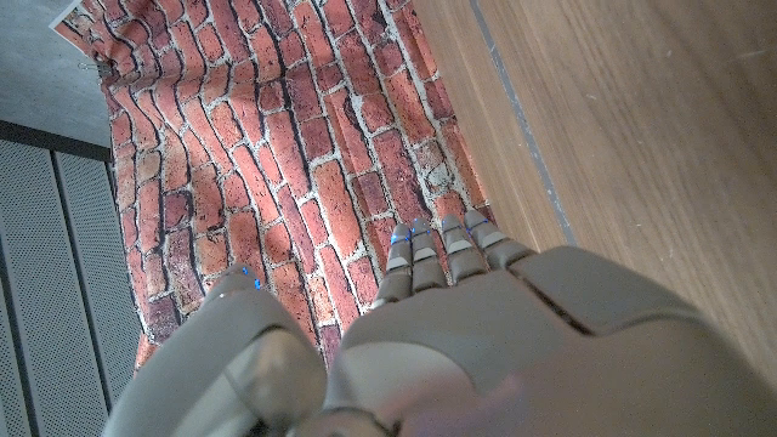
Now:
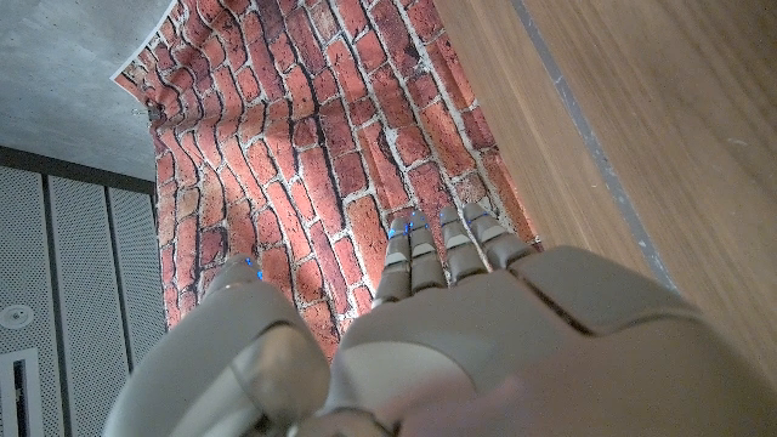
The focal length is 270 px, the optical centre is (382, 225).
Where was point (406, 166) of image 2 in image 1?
[370, 133]
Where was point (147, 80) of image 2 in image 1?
[94, 31]
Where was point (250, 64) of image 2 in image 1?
[212, 21]
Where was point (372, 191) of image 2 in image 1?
[337, 155]
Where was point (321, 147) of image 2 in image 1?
[287, 111]
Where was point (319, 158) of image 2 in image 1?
[286, 122]
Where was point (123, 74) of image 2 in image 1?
[64, 23]
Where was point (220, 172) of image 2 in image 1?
[182, 135]
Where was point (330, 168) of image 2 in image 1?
[297, 132]
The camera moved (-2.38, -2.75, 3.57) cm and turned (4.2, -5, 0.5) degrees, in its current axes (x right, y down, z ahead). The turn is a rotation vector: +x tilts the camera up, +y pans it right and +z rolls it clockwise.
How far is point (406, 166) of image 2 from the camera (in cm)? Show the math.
Same point in image 1: (370, 133)
Lens distortion: small
Without the rotation = (370, 133) rotated by (-4.2, 5, -0.5) degrees = (393, 155)
Parallax in x = 393 - 406 = -13 px
Pixels from centre = 393 - 382 = 11 px
Depth = (focal length * move right - pixels from centre * move ahead) / parallax = (270 * (-2.38) - 11 * 3.57) / (-13) = (-642.6 - 39.27) / (-13) = -681.87 / (-13) = 52.5 cm
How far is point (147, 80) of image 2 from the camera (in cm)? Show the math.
Same point in image 1: (94, 31)
Lens distortion: small, but non-square pixels can throw off triangulation
Depth by eye ~ 83.5 cm
